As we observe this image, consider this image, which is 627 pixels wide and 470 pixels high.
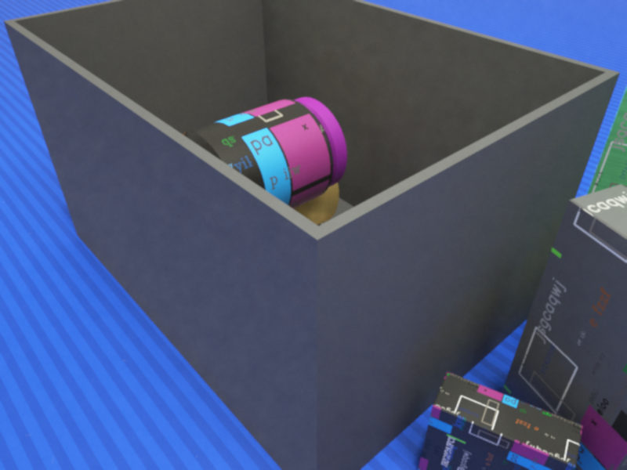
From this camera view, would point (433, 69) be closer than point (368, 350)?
No

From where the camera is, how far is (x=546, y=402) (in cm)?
34.4

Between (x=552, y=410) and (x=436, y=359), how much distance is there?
0.077 meters

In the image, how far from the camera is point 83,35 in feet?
1.552

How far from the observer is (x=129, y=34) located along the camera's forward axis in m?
0.500

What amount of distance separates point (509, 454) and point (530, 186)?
15.9 cm

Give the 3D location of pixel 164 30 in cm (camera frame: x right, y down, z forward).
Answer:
(-14.5, -19.8, 52.0)

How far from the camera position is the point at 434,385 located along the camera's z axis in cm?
38.6

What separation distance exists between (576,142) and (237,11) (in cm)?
37.4

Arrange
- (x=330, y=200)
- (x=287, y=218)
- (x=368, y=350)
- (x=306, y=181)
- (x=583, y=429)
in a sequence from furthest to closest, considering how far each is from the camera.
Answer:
(x=330, y=200), (x=306, y=181), (x=583, y=429), (x=368, y=350), (x=287, y=218)

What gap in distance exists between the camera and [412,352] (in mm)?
328

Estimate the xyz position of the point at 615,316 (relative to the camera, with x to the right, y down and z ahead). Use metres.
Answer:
(0.155, 0.042, 0.276)

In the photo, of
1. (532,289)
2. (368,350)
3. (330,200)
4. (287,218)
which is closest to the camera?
(287,218)

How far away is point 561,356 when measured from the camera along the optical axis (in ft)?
1.052

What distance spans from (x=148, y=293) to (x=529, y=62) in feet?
1.116

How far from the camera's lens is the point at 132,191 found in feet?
1.185

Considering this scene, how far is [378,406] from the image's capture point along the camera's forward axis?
333mm

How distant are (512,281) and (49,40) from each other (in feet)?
1.395

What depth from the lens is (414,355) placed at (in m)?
0.333

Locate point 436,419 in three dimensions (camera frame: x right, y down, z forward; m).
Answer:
(0.074, 0.110, 0.321)

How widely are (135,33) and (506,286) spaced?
0.398 m

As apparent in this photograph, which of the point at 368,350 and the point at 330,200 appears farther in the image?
the point at 330,200

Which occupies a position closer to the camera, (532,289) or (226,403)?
(226,403)
